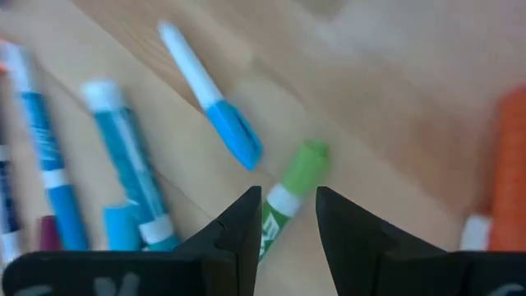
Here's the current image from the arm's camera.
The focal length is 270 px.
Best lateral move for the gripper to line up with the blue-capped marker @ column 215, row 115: left.
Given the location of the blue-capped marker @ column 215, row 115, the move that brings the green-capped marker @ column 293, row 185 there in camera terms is 38 mm left, 34 mm up and 5 mm forward.
